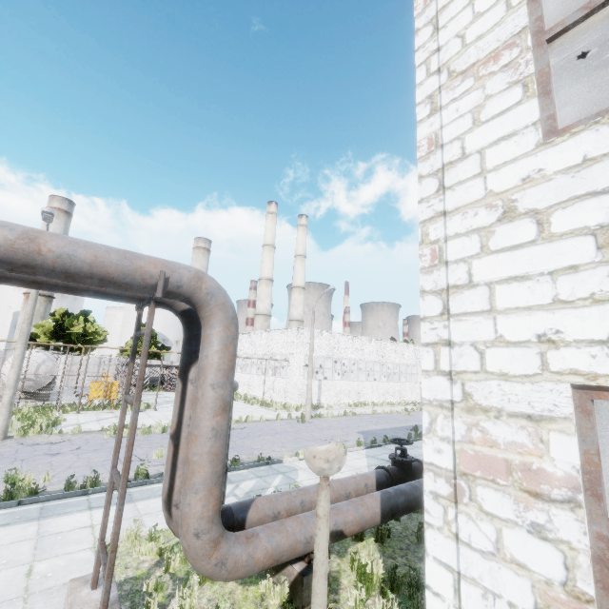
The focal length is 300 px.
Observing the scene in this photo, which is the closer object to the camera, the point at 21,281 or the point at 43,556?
the point at 21,281

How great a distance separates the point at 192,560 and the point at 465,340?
4.64m

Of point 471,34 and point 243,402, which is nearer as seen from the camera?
point 471,34

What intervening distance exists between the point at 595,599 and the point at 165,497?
5.37 meters

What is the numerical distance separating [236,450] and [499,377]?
1398 centimetres

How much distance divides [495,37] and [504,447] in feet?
12.1

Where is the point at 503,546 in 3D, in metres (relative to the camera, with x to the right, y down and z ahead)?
(1.43, 1.74, 2.19)

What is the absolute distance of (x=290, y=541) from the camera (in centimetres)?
501

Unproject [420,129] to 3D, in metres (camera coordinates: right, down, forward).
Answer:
(1.30, -1.97, 3.43)

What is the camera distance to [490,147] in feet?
9.04

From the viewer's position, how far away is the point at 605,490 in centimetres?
192

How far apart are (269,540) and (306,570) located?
1.08 m

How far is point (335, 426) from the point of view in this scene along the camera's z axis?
69.8 feet

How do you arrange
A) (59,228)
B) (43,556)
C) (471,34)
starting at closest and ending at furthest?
1. (471,34)
2. (43,556)
3. (59,228)

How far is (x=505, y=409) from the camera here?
232 cm

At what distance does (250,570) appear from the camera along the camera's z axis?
14.9 ft

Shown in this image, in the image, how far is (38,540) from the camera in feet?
21.3

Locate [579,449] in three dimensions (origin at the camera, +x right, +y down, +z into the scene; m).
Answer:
(1.80, 0.95, 1.99)

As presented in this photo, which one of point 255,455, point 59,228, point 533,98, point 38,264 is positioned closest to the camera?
point 533,98

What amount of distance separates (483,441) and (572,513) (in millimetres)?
602

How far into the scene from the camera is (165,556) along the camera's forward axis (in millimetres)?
5883

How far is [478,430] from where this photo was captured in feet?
8.03

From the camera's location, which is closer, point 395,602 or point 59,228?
point 395,602
